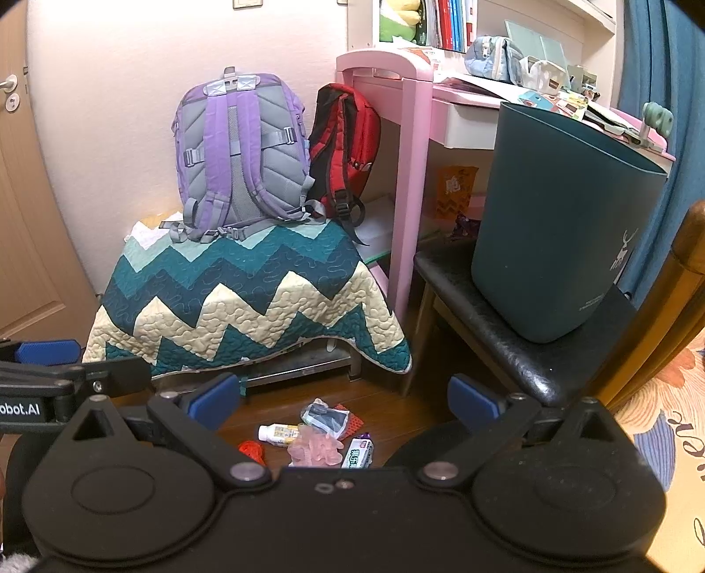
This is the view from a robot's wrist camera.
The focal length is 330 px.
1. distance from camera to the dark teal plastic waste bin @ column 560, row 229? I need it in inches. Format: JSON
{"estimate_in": 11.8}
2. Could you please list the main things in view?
Backpacks, a quilt, a desk, books, a bin, a chair, a curtain, a door, small items on the floor and robot parts
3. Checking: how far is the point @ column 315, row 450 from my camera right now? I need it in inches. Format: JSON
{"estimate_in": 24.6}
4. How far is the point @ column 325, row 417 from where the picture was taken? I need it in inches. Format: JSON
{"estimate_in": 28.6}
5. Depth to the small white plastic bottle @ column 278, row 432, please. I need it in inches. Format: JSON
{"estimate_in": 27.9}
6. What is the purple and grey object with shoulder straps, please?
A backpack
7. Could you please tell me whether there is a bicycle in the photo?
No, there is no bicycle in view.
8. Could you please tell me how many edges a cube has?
Twelve edges
